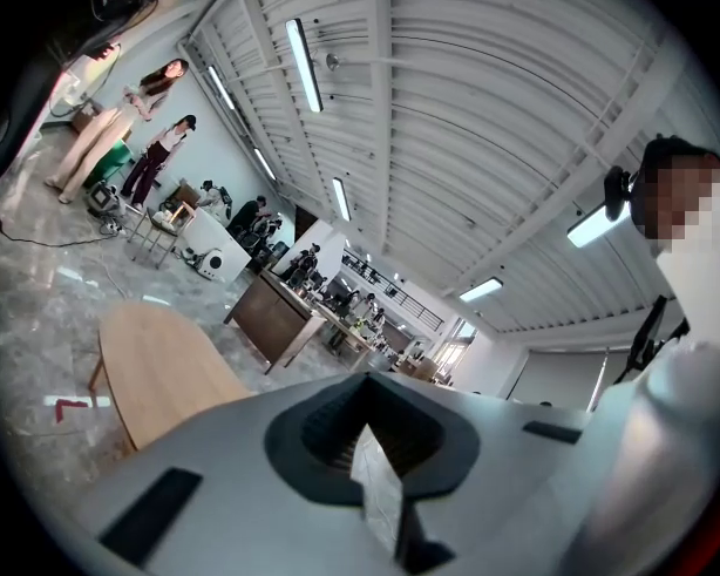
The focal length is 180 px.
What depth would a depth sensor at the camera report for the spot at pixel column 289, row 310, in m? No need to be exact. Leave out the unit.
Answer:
1.5
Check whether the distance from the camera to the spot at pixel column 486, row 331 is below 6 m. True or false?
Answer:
True
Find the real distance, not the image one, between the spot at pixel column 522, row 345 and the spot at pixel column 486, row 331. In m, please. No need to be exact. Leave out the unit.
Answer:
0.9
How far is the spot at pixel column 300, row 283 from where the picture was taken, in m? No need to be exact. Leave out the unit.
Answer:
3.7
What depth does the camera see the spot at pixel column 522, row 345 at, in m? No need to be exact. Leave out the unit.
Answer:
2.5
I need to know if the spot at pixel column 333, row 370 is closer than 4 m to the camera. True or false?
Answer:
True
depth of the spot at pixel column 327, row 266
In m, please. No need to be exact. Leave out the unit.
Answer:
4.6
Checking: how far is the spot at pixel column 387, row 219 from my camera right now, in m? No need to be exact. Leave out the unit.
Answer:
3.1
